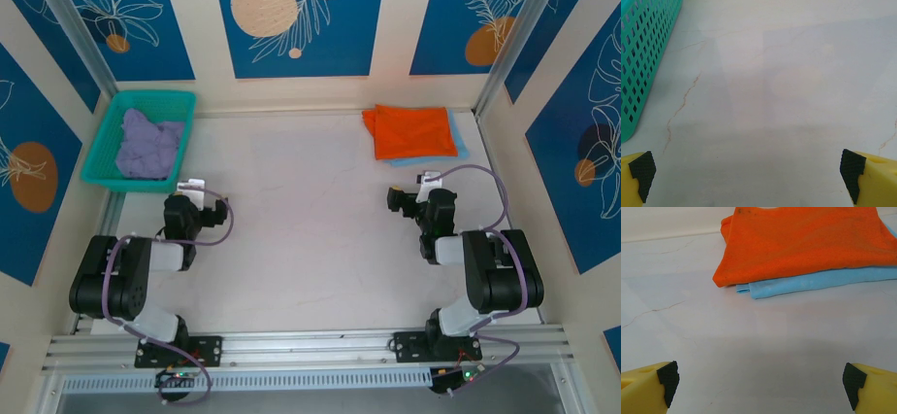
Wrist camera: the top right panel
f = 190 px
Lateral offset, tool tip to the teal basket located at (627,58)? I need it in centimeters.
Left: 9.9 centimeters
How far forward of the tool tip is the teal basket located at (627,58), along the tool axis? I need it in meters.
0.084 meters
